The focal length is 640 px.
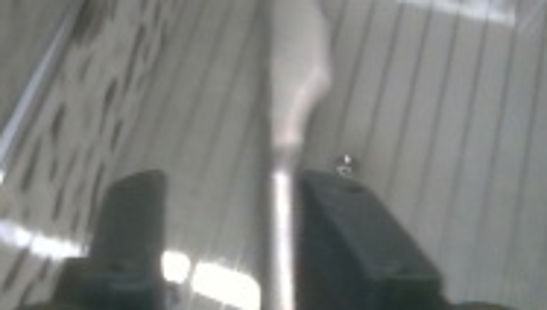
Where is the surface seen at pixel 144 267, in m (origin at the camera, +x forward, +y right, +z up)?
(0.078, -0.016, -0.014)

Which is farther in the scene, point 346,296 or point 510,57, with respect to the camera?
point 510,57

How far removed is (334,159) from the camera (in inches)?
8.77

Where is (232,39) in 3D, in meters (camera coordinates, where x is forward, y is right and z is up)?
(0.239, -0.016, 0.043)

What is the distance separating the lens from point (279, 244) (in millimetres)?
209

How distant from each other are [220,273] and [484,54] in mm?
124

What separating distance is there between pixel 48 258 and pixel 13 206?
0.03m

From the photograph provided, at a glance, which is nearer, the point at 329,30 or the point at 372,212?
the point at 372,212

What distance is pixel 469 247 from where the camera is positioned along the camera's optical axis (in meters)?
0.21

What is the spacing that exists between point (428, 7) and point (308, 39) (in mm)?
47

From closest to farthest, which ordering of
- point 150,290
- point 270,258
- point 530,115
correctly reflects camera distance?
point 150,290, point 270,258, point 530,115

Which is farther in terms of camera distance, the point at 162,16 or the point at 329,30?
the point at 329,30

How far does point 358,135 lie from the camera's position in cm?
22.7

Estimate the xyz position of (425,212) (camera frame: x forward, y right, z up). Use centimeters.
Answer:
(21.8, 4.9, -1.9)

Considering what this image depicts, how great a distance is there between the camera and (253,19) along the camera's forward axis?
0.24m

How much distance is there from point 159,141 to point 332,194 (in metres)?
0.14

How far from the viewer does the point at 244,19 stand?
0.24 meters

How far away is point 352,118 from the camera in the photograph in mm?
230

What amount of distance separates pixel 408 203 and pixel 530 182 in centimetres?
4.1

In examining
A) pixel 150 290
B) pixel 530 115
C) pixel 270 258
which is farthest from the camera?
pixel 530 115

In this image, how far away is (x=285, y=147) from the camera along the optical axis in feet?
0.73

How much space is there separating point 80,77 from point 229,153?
71 millimetres

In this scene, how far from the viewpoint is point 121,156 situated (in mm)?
215
